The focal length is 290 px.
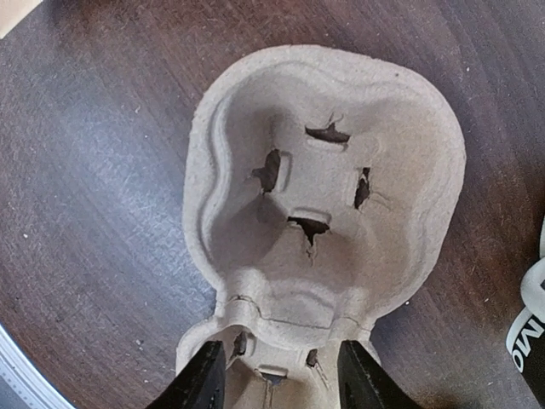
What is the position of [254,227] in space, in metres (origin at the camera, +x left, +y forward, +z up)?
(0.011, 0.140, -0.012)

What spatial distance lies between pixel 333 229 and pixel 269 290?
52mm

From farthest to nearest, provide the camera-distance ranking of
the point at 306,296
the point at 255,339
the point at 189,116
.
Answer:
1. the point at 255,339
2. the point at 189,116
3. the point at 306,296

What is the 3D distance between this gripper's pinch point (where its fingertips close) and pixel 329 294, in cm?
3.4

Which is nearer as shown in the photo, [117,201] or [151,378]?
[117,201]

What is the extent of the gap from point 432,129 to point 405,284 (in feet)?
0.201

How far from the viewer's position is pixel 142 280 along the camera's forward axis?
0.164 meters

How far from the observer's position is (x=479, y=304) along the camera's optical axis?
15.5cm

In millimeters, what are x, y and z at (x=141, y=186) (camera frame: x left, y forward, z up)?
(76, 150, 9)

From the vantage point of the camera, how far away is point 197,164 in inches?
4.03

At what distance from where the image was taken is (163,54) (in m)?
0.133

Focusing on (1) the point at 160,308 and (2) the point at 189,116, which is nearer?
(2) the point at 189,116

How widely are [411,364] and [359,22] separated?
21.8 cm

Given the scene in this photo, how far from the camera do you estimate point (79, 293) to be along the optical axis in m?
0.171

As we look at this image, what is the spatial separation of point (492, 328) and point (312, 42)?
0.747 feet

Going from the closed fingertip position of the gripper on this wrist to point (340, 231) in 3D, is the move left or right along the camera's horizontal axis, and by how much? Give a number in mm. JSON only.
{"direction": "right", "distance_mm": 32}

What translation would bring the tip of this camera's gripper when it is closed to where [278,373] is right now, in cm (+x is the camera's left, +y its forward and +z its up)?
(0.0, 7.9, -6.0)

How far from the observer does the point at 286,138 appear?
140 mm

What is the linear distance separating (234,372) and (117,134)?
0.549ft

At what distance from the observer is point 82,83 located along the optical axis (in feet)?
0.453

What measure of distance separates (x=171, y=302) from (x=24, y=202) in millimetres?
138

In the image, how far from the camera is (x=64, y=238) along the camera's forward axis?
16.2 centimetres

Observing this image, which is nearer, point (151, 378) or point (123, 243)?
point (123, 243)

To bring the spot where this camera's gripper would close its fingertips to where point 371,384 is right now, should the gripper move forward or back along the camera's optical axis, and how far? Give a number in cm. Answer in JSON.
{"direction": "back", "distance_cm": 2.8}

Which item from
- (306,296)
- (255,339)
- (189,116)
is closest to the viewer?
(306,296)

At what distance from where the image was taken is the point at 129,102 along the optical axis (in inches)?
5.50

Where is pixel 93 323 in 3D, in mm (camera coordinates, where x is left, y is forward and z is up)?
(140, 177, -92)
